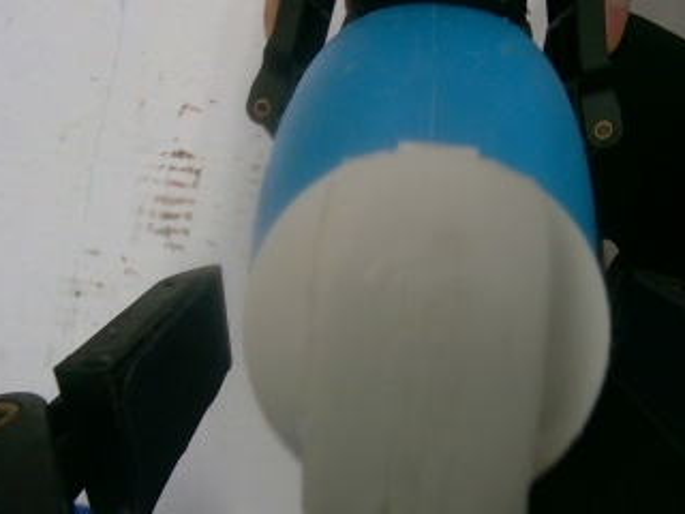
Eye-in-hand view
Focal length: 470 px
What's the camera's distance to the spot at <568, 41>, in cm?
Approximately 10.8 centimetres.
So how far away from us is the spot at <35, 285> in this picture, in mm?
Roughly 350 millimetres from the viewpoint.
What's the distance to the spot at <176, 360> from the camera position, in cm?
9.4 centimetres from the camera.
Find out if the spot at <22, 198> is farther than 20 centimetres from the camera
yep
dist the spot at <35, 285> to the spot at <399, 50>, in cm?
Roughly 36.4 centimetres in a straight line.
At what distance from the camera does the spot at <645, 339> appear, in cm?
9.5 centimetres.
